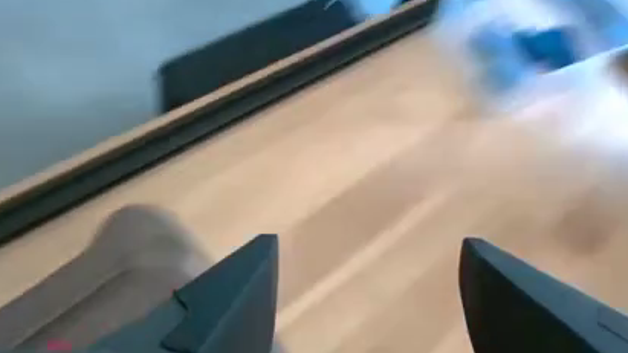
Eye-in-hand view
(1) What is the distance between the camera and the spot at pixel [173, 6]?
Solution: That's 59.8in.
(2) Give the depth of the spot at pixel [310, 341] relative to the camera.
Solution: The camera is 14.0in from the spot at pixel [310, 341].
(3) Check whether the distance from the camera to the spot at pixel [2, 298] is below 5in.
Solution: No.
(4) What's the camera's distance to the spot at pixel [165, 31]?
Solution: The camera is 57.9in from the spot at pixel [165, 31].
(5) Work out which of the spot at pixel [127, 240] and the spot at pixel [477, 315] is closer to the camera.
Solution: Going with the spot at pixel [477, 315].
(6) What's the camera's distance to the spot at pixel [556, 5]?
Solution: About 23.1in from the camera.
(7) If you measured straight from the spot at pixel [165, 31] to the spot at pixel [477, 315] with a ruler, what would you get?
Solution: Close to 60.1in.
